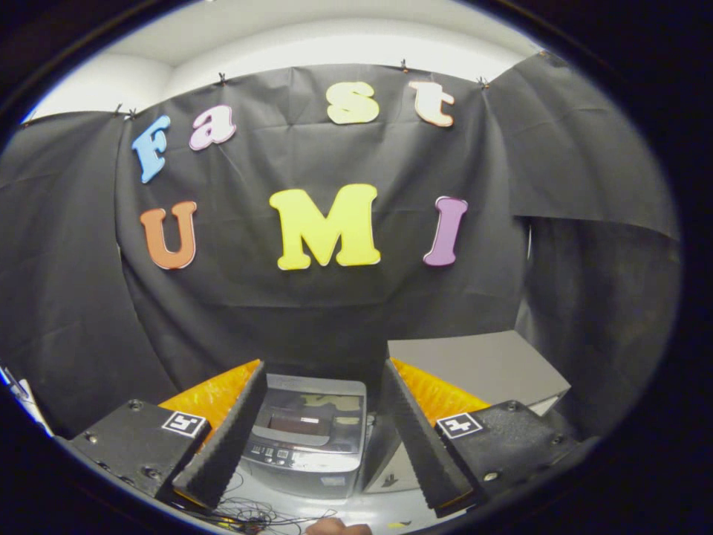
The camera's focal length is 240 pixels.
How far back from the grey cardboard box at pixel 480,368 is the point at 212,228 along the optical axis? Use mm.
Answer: 348 mm
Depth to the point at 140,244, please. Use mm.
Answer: 738 mm
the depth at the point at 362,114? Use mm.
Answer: 702 mm
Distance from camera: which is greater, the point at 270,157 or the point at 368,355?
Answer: the point at 368,355
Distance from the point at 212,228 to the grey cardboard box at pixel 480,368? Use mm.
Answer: 977 mm
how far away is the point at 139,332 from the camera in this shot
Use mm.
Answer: 730 mm
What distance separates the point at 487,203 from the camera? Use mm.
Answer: 813 mm
